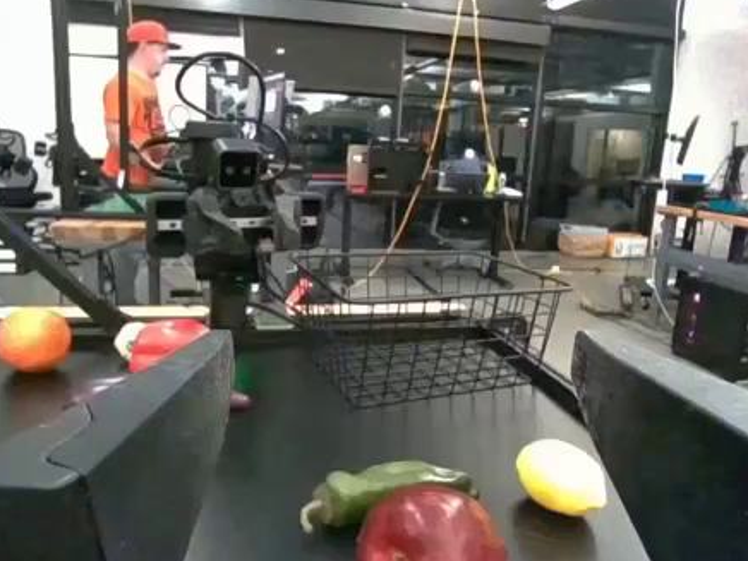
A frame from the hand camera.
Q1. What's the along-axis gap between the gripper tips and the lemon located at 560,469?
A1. ~23.8 centimeters

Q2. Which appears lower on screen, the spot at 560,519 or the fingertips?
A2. The spot at 560,519

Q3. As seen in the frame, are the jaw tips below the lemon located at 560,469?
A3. Nope

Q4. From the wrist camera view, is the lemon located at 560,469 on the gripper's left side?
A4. Nope

